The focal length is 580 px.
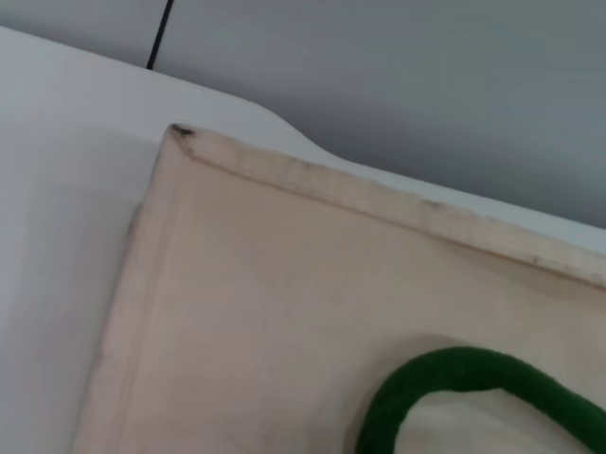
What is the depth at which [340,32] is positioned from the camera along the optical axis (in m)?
0.334

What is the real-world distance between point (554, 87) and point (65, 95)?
0.284 meters

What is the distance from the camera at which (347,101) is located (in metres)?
0.373

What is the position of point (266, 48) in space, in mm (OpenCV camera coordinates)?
(-18, -109, 347)

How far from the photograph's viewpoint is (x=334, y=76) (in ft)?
1.176

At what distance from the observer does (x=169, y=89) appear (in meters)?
0.335

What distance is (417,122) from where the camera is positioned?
38.3 centimetres

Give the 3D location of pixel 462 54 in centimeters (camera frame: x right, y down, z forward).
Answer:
(9.6, -10.2, 33.8)

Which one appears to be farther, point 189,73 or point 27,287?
point 189,73

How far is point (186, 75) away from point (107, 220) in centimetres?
12.0

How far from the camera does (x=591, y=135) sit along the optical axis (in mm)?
385

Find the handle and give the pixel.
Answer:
(455,379)

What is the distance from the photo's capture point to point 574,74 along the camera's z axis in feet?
1.133

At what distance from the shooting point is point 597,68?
0.341 meters

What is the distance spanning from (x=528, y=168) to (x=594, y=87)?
7.7cm

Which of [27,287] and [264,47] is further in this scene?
[264,47]

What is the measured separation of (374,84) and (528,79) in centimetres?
9.2
